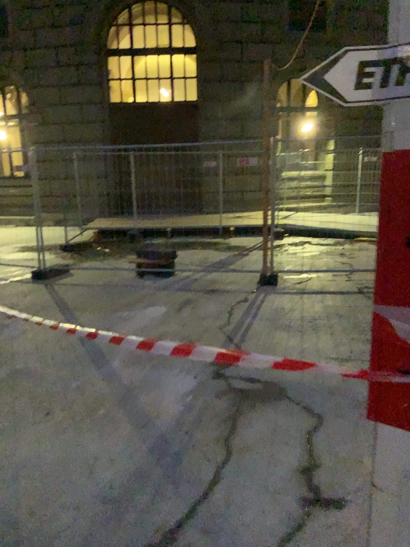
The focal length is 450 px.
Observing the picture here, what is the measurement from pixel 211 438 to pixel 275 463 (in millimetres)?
419

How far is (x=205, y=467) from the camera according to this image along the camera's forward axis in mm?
2373

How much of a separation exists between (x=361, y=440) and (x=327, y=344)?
67.2 inches

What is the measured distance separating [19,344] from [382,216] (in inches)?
163

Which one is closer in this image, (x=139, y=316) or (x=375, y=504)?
(x=375, y=504)

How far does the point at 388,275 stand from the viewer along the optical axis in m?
0.79

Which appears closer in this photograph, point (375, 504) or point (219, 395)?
point (375, 504)

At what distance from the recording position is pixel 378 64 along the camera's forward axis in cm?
73

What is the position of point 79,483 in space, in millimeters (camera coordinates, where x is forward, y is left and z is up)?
(2262, 623, -1072)

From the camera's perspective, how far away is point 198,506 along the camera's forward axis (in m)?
2.09

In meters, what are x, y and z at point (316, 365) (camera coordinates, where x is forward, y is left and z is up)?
(3.61, -0.89, -0.78)

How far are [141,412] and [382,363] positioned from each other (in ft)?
7.81

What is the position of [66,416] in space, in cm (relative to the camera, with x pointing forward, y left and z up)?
(292, 89, -96)

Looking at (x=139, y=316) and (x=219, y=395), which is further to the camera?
(x=139, y=316)

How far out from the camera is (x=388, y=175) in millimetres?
752

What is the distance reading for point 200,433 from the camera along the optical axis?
2.69 m

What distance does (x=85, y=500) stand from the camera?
2.14 meters

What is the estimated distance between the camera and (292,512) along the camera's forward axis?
204 cm

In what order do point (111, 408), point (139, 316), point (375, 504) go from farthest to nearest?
1. point (139, 316)
2. point (111, 408)
3. point (375, 504)

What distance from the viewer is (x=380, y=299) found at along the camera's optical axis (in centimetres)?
81

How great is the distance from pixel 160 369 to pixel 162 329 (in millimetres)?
941

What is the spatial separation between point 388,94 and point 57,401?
2978 millimetres

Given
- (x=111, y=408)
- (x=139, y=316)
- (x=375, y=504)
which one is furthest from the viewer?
(x=139, y=316)
